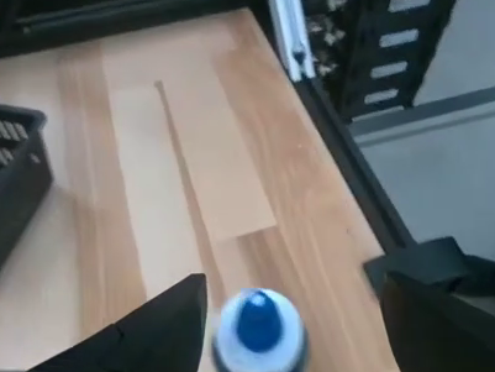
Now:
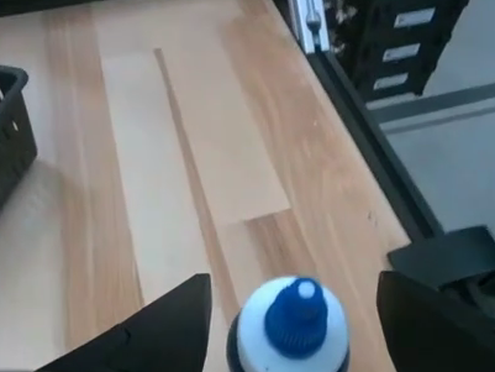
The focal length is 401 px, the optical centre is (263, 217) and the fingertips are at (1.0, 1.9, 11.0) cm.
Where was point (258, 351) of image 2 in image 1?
[231, 348]
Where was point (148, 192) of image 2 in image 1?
[152, 212]
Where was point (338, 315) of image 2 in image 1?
[293, 317]
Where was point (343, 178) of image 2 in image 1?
[325, 197]
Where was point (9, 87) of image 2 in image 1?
[30, 126]
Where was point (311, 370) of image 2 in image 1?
[274, 360]
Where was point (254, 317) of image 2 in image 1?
[227, 321]
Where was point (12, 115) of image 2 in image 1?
[33, 150]
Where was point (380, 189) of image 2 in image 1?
[359, 206]
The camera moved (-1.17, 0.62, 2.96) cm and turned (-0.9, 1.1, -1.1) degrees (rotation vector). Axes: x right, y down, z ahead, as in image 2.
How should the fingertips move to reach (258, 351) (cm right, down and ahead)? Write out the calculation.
Match in image 1: (231, 348)
Lens distortion: small
Without the rotation = (231, 348) rotated by (0.9, -1.1, 1.1) degrees = (221, 341)
Parallax in x = 221 - 258 = -37 px
Pixels from centre = 221 - 263 = -42 px
Depth = (focal length × move right - pixels from centre × move ahead) / parallax = (401 × (-1.17) - (-42) × 2.96) / (-37) = (-469.17 - (-124.32)) / (-37) = -344.85 / (-37) = 9.3 cm
Right of the camera = (x - centre x) × depth / focal length = (258 - 263) × 9.3 / 401 = -0.1 cm
Down from the camera = (y - centre y) × depth / focal length = (351 - 217) × 9.3 / 401 = 3.1 cm
Offset = (right, down, depth) - fingertips = (-0.1, 3.1, 9.3) - (1.0, 1.9, 11.0) = (-1.1, 1.2, -1.7) cm
Between the fingers? yes
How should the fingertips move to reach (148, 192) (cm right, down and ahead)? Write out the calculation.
Match in image 1: (152, 212)
Lens distortion: small, but there's too little parallax to triangulate reliably
Depth by eye ≈ 23.7 cm
Right of the camera = (x - centre x) × depth / focal length = (148 - 263) × 23.7 / 401 = -6.8 cm
Down from the camera = (y - centre y) × depth / focal length = (192 - 217) × 23.7 / 401 = -1.5 cm
Offset = (right, down, depth) - fingertips = (-6.8, -1.5, 23.7) - (1.0, 1.9, 11.0) = (-7.8, -3.4, 12.7) cm
Between the fingers? no
